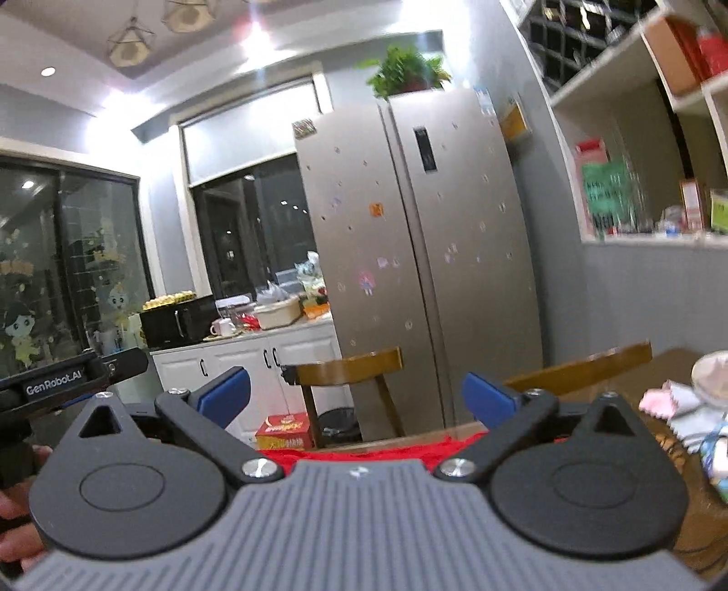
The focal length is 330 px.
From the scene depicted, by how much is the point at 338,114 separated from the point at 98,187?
1.811 m

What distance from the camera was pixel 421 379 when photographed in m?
1.496

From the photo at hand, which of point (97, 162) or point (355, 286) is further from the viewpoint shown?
point (97, 162)

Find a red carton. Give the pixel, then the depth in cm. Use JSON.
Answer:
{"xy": [285, 430], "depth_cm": 175.5}

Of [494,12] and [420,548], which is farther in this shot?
[494,12]

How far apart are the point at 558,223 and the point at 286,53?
2001mm

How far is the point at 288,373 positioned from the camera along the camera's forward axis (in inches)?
49.22

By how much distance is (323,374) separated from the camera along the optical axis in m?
1.223

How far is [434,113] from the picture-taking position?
1362 millimetres

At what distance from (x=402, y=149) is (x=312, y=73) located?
1.283 meters

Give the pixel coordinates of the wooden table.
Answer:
(674, 364)

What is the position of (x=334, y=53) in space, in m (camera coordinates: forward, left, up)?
(2.055, 0.189, 1.732)

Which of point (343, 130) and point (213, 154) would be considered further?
point (213, 154)

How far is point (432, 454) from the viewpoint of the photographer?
52.0 centimetres

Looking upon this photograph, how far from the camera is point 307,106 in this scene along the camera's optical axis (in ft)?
7.135

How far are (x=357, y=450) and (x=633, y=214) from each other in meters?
1.068

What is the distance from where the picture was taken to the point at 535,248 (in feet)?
4.844

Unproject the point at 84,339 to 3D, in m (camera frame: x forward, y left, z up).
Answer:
(1.526, 1.659, -0.305)

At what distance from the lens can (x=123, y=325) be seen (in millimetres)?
1952
